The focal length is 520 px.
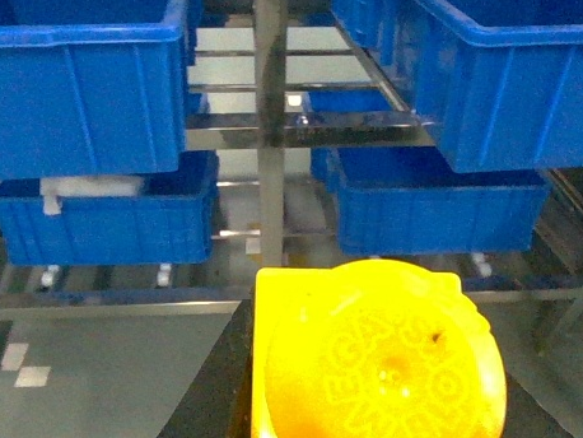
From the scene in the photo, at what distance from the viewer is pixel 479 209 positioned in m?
1.065

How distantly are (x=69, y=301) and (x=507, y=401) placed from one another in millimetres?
1059

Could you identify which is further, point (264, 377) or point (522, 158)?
point (522, 158)

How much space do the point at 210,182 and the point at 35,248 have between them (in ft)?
1.260

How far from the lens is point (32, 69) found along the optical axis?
0.498 meters

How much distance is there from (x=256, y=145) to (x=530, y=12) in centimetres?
61.8

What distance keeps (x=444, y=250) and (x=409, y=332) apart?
1116mm

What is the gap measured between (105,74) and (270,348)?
50.5cm

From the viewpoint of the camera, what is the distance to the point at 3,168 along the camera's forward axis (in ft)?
1.859

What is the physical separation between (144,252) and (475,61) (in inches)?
30.45

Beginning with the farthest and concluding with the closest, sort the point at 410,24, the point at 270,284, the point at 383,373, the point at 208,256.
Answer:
the point at 208,256, the point at 410,24, the point at 270,284, the point at 383,373

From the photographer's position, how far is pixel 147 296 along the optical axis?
1.025m

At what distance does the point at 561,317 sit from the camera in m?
1.144

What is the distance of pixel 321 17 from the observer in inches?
52.62

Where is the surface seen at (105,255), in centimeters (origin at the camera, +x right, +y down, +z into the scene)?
(-38.9, 7.6, 106.9)

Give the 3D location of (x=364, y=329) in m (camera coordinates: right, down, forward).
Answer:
(0.009, 0.014, 0.065)

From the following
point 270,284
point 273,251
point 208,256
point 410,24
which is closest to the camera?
point 270,284

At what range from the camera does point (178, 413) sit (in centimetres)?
6.9

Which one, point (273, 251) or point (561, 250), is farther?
point (561, 250)

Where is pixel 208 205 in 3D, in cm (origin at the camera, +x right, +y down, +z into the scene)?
(-17.3, -2.8, 106.3)

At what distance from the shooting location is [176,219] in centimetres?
102.5

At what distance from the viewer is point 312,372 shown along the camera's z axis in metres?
0.064

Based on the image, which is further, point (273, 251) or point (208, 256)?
point (208, 256)
